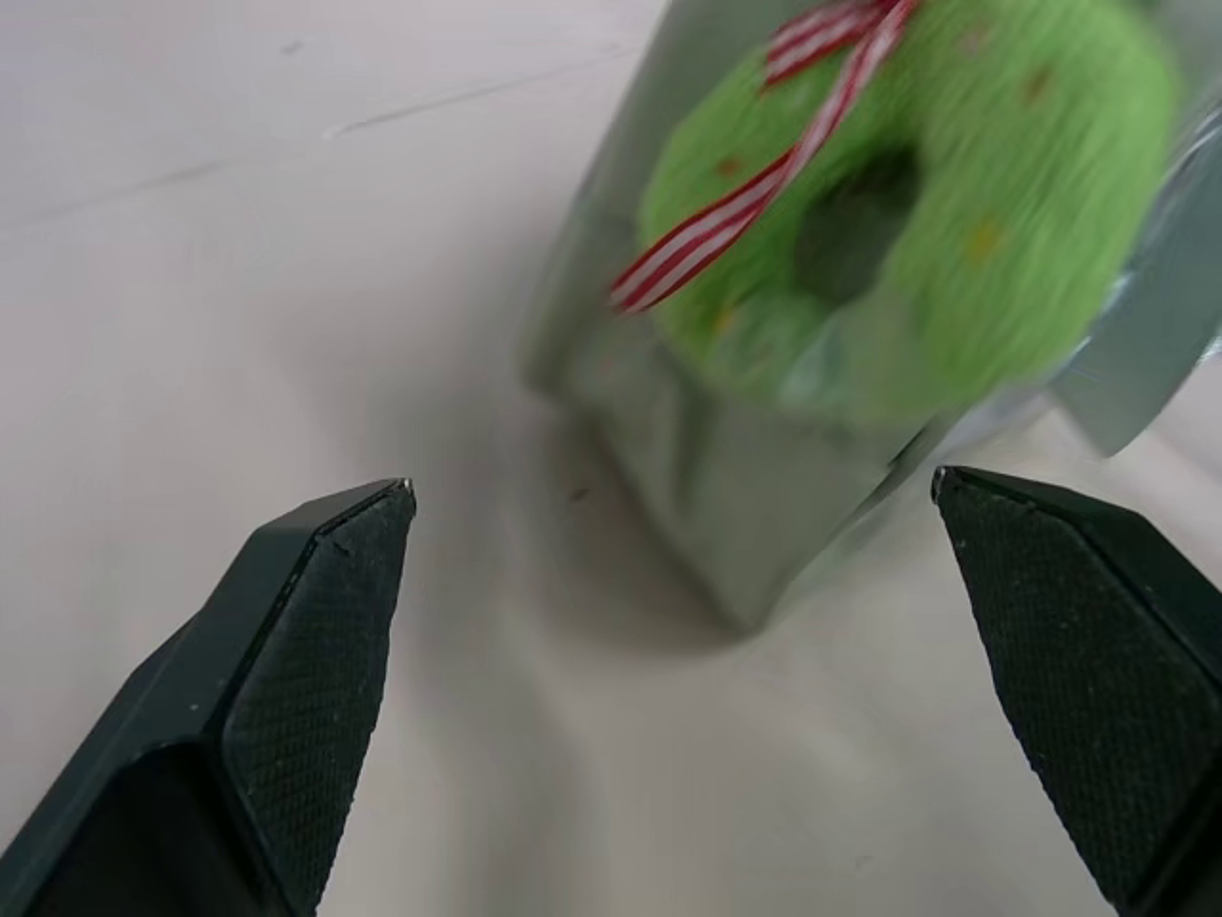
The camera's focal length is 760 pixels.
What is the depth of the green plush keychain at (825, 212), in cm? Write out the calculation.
Physical size ~ 6.6 cm
Edges: (642, 212), (1146, 212)
Apparent size = 1146 - 642 = 504 px
Depth = focal length * physical size / apparent size = 760 * 6.6 / 504 = 10.0 cm
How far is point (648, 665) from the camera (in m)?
0.166
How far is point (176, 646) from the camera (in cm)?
6.3
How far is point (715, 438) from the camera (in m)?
0.152
